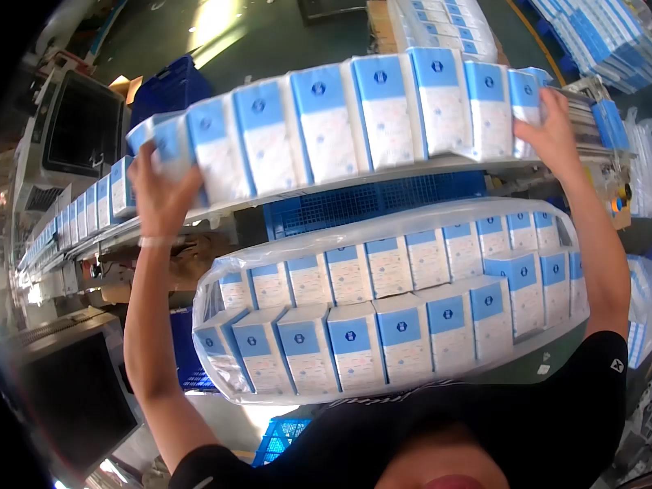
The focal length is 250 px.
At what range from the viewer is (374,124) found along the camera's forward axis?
22.4 centimetres

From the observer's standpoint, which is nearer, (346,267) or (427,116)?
(427,116)

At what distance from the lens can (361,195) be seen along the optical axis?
819 millimetres

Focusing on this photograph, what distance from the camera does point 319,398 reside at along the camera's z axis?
11.80 inches

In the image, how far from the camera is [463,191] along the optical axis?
0.767m

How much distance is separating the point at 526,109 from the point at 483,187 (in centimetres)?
65.3

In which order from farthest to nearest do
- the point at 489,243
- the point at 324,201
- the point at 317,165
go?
the point at 324,201 → the point at 489,243 → the point at 317,165

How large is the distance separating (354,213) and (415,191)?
0.222m

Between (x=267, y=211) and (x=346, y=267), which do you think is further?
(x=267, y=211)

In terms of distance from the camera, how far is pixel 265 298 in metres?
0.405

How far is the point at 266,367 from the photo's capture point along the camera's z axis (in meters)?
0.315

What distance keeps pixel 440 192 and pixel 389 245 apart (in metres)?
0.526

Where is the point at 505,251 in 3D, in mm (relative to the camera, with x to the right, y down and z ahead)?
(309, 12, 355)

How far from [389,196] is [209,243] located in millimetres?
672

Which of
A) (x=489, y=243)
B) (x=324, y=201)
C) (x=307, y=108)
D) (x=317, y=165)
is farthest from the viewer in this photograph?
(x=324, y=201)

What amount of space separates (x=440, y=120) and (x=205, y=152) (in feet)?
0.842

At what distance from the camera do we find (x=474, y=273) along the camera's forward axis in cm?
36.4

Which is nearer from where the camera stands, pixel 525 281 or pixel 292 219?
pixel 525 281

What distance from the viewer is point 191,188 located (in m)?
0.253

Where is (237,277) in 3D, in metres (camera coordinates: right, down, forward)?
(-0.152, 0.055, 0.406)

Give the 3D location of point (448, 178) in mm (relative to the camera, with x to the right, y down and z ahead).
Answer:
(418, -231, 769)

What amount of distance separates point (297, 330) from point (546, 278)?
1.228 ft

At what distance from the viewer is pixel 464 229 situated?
1.210 feet
